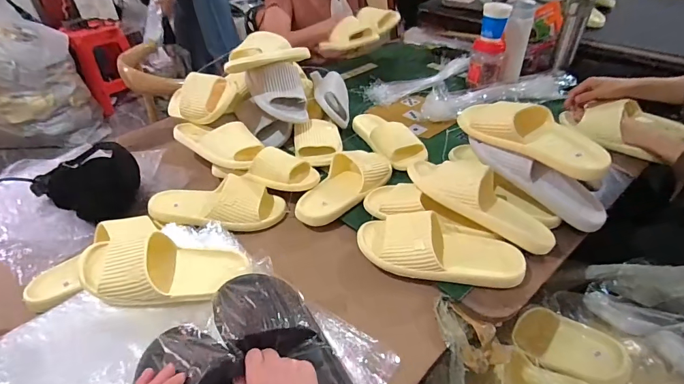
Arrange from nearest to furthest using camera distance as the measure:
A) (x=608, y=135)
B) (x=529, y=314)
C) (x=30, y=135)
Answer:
(x=529, y=314)
(x=608, y=135)
(x=30, y=135)

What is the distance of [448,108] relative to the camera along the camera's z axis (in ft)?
3.255

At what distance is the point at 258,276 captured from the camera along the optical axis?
1.831 ft

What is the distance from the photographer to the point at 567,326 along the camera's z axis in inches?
25.60

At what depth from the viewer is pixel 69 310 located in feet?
1.763

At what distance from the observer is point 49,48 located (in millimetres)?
2019

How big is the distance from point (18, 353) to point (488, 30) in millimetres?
1191

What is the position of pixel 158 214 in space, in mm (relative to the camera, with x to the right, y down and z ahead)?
(-339, 41, 715)

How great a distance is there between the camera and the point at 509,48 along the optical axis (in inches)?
45.70

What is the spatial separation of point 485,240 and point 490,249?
0.054 ft

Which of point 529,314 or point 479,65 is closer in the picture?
point 529,314

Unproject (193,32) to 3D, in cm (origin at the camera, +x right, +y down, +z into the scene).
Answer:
(-86.1, -92.8, 227.2)

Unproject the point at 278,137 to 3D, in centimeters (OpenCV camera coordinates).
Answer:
(-15.1, -12.9, 92.3)

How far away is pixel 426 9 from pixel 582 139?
1017mm

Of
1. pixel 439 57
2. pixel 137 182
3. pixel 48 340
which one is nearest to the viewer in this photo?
pixel 48 340

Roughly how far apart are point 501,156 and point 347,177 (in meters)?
0.294

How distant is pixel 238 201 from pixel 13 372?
1.253 feet

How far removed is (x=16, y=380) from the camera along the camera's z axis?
0.457m

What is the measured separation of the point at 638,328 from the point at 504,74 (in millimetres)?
817

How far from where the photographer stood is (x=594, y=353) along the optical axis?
24.19 inches

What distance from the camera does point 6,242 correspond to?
27.43 inches

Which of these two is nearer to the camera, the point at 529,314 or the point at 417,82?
the point at 529,314

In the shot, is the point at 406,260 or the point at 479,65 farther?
the point at 479,65
